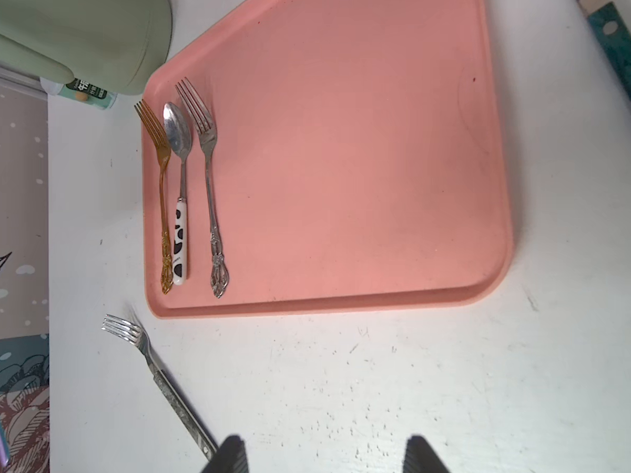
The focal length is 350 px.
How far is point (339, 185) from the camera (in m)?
0.276
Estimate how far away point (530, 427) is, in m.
0.199
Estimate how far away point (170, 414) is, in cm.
39.5
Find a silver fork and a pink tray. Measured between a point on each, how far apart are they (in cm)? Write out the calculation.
Silver fork: at (197, 108), depth: about 37.4 cm
Pink tray: at (341, 75), depth: about 27.8 cm
Offset across the image: about 14.7 cm
Depth offset = 37.4 - 27.8 = 9.6 cm
Distance = sqrt(offset across the image^2 + depth offset^2) = sqrt(14.7^2 + 9.6^2) = 17.6 cm
